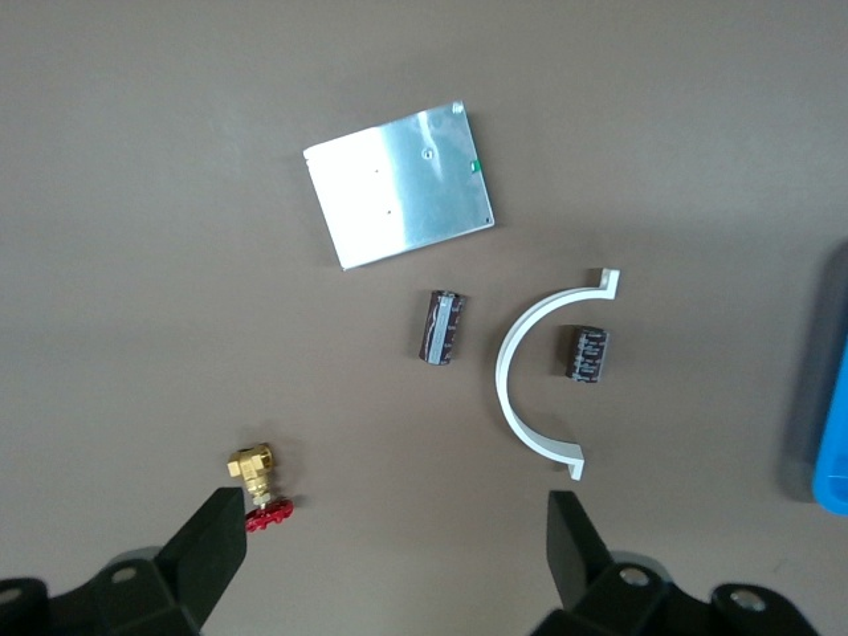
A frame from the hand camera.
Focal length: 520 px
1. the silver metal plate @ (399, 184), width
roughly 5.1 inches
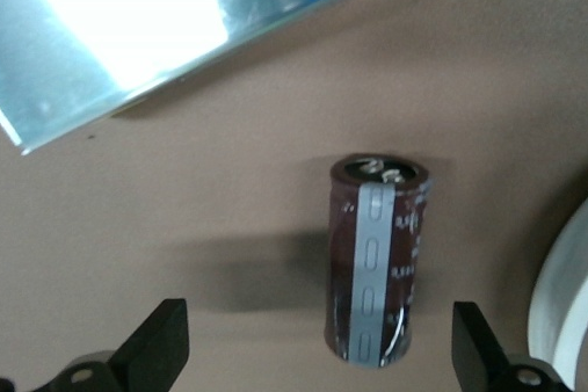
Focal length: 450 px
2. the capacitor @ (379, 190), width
roughly 1.0 inches
